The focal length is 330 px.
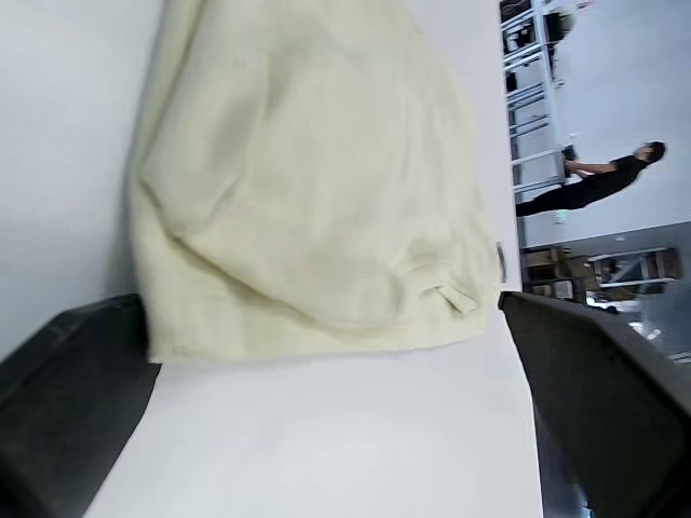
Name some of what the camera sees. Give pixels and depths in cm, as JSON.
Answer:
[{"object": "shirt", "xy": [313, 194], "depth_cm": 12.6}]

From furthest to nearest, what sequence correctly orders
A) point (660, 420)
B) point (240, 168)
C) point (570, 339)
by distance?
point (240, 168) > point (570, 339) > point (660, 420)

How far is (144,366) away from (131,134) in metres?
0.06

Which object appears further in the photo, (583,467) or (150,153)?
(150,153)

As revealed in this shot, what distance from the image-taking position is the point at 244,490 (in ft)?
0.35

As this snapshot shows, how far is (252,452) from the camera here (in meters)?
0.11

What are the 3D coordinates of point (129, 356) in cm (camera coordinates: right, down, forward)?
(-4.8, 1.8, 7.3)

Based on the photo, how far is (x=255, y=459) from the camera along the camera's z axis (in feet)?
0.36

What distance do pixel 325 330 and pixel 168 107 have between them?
8.9 cm

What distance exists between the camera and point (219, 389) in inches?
4.05

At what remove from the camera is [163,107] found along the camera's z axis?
92 millimetres

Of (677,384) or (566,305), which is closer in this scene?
(677,384)

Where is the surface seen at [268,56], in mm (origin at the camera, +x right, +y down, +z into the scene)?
(-27, -79, 118)

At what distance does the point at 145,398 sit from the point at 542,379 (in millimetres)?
96

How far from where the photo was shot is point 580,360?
0.07 m

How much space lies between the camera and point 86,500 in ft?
0.20

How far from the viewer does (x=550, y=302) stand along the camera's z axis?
0.08 m
